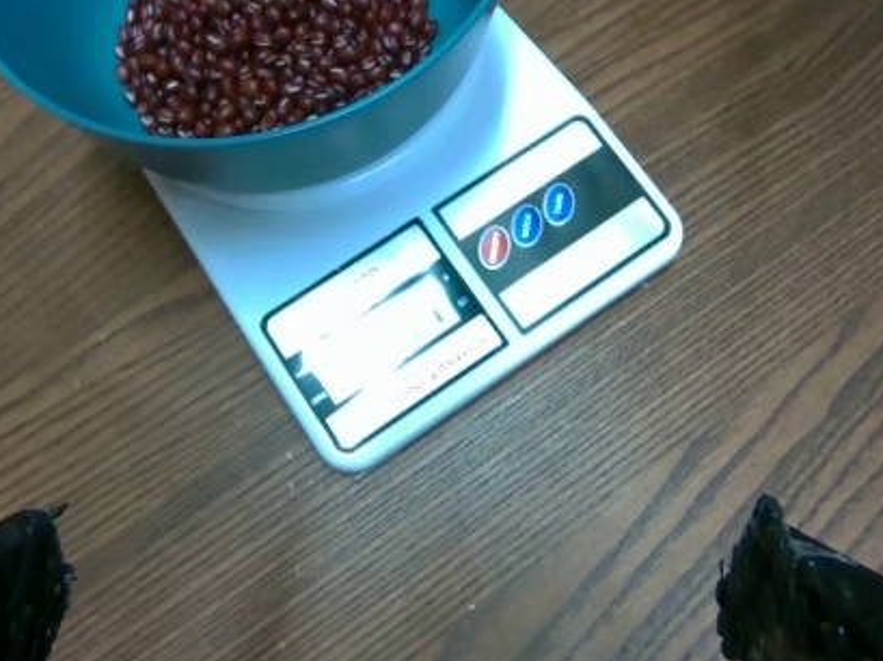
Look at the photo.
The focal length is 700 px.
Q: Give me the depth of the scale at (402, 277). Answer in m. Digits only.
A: 0.249
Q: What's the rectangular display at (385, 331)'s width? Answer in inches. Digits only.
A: 2.7
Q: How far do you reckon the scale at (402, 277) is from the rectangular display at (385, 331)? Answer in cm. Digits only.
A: 2.0
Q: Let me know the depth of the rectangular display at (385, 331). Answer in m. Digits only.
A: 0.244
